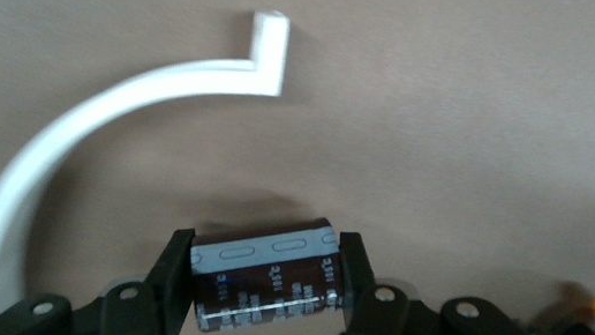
After a left-right flip of the image, is the capacitor to the right or left of the white curved strip? Answer: left
In the camera view, does sliding the white curved strip toward the capacitor mean moving it right or left? Answer: right
In OpenGL-style texture coordinates with v = 0 at the bottom of the image, which has the smaller v, the capacitor or the white curved strip? Answer: the capacitor
